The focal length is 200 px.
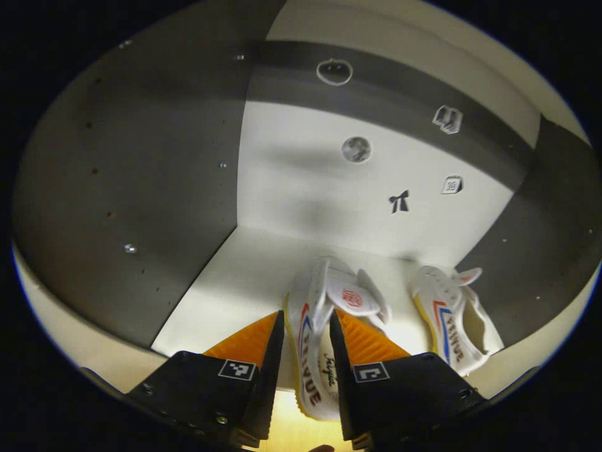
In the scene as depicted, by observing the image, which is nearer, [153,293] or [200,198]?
[153,293]

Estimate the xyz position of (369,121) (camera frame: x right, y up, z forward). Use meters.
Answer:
(0.079, 0.143, 0.200)

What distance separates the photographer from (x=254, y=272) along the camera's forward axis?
25.5 cm

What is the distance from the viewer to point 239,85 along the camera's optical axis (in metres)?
0.158

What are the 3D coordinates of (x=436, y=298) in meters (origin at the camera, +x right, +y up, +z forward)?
(0.169, -0.104, 0.195)

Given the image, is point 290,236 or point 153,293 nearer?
point 153,293

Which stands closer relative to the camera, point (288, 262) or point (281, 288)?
point (281, 288)

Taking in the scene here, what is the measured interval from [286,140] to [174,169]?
0.152m

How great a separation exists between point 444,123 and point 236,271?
35.2 cm

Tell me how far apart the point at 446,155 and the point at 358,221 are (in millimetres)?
182

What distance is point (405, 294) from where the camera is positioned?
265mm

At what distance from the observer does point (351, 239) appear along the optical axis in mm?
339

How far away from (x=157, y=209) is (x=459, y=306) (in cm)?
29.9

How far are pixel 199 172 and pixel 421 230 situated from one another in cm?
34.2

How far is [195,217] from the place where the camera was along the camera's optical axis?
187 mm

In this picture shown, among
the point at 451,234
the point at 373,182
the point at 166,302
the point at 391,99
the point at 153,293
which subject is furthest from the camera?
the point at 451,234

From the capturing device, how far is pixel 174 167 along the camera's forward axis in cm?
12.4

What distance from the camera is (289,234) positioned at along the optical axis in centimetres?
34.6

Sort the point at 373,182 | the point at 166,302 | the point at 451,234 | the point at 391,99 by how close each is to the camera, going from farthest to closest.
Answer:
the point at 451,234, the point at 373,182, the point at 391,99, the point at 166,302

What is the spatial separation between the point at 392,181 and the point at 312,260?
178 mm

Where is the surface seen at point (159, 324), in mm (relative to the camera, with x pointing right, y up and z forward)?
(-136, -102, 131)

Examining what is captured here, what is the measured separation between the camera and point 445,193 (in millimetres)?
248

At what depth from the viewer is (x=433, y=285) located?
217 millimetres
